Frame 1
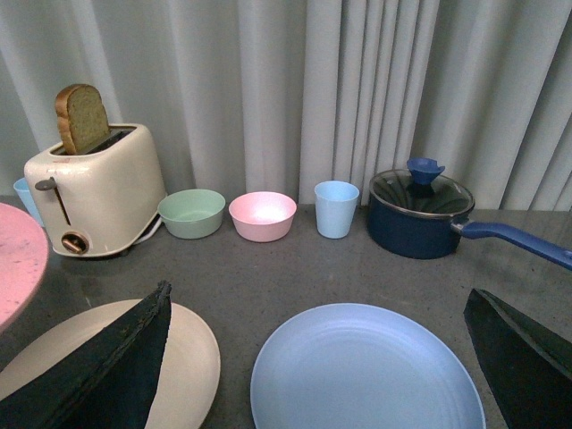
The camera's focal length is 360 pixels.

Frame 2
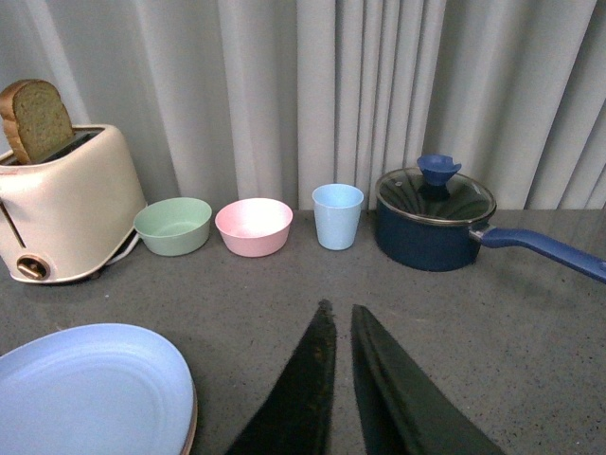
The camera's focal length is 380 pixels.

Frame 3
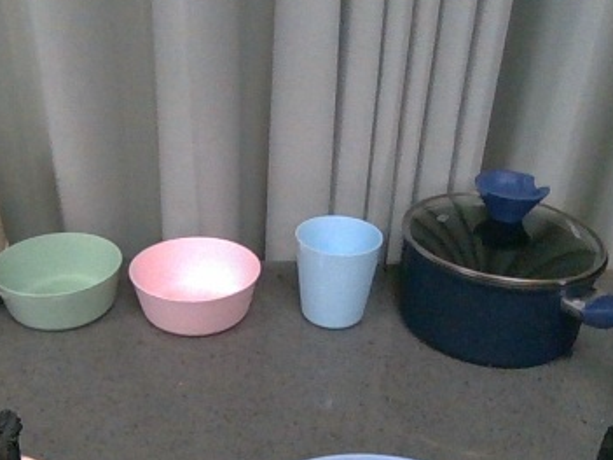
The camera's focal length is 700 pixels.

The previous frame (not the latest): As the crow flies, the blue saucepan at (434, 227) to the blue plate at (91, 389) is 42.9 cm.
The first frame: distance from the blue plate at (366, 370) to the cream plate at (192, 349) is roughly 19.6 cm
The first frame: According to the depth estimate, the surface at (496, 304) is 8.9 cm from the camera.
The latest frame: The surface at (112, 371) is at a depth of 54.8 cm.
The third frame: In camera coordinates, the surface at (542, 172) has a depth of 71.1 cm.
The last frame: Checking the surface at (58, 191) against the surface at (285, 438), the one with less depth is the surface at (285, 438).
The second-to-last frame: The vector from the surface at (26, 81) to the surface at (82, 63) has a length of 10.4 cm.
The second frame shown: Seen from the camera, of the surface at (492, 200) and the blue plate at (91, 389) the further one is the surface at (492, 200).
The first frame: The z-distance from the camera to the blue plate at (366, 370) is 39.3 cm.
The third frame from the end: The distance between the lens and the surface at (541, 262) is 57.2 cm.
